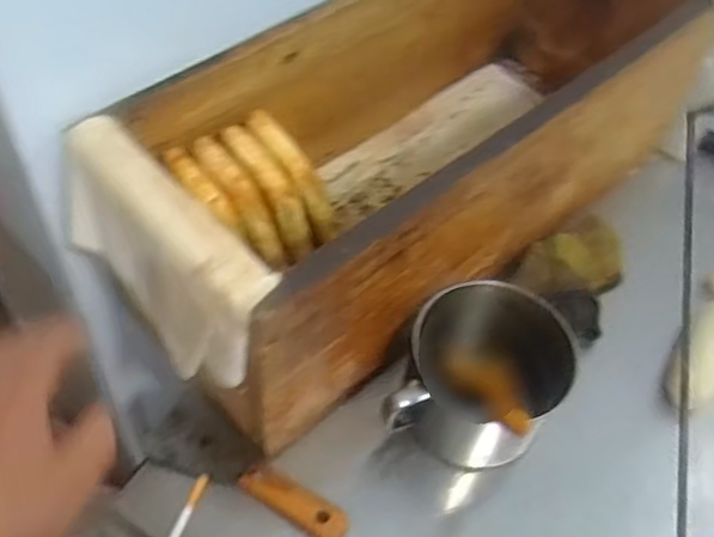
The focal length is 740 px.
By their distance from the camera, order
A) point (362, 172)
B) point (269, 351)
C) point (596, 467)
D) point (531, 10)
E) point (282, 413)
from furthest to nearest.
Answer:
point (531, 10) → point (362, 172) → point (596, 467) → point (282, 413) → point (269, 351)

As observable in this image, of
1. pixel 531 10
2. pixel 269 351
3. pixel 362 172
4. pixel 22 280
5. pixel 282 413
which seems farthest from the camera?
pixel 22 280

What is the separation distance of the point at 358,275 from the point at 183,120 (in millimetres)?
213

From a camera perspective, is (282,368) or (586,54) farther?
(586,54)

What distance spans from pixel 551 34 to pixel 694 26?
8.95 inches

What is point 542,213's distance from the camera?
2.516ft

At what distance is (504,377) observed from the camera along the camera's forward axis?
638mm

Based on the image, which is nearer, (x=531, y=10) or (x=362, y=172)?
(x=362, y=172)

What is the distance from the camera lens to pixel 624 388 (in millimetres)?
795

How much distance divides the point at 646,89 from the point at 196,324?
0.545 m

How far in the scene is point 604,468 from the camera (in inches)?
28.58

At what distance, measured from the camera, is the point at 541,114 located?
2.106 feet

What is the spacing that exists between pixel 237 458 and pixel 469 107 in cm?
53.2

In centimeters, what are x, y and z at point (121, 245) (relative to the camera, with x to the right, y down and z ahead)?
(-19.1, -1.8, 58.6)

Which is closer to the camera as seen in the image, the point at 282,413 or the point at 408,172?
the point at 282,413

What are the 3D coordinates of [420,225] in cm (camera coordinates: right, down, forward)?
(4.7, -3.2, 56.6)

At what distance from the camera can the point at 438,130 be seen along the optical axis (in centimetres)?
92.3

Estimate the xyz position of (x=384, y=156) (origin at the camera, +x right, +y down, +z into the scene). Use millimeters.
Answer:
(31, -133, 889)

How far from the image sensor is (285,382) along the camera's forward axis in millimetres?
568

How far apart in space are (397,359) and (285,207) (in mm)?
191

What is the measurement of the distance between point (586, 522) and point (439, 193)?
1.194 ft

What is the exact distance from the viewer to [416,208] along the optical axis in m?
0.550

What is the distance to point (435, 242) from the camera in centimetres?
61.0
